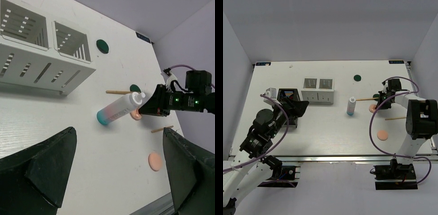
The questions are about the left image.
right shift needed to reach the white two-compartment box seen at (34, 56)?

No.

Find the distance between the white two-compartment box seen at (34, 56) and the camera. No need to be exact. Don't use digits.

Thirty-two centimetres.

